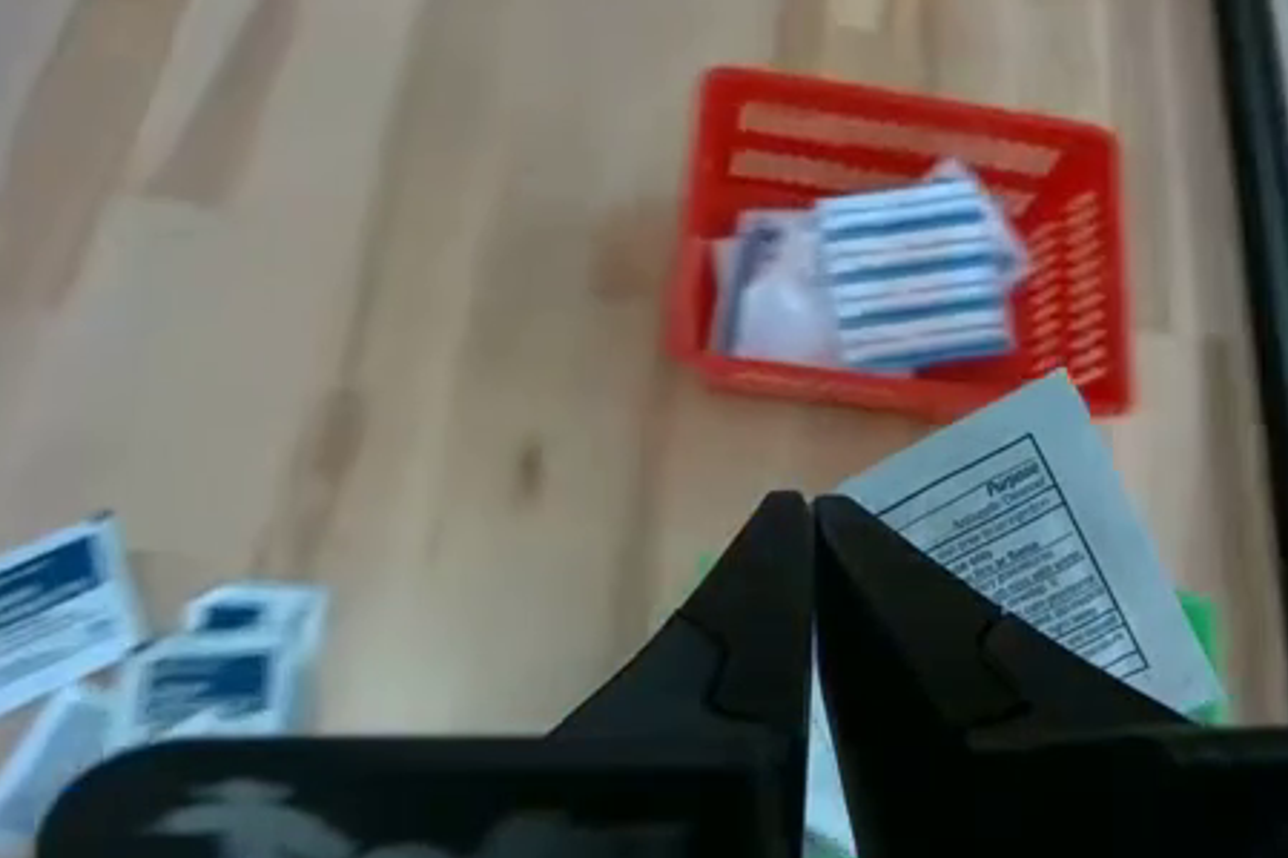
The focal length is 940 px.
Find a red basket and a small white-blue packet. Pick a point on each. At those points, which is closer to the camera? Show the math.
Red basket: at (798, 136), depth ≈ 34.5 cm
Small white-blue packet: at (41, 609), depth ≈ 29.3 cm
Comparison: 29.3 < 34.5
Closer: small white-blue packet
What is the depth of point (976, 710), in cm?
6.1
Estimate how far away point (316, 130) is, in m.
0.365
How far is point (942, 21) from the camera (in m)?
0.420
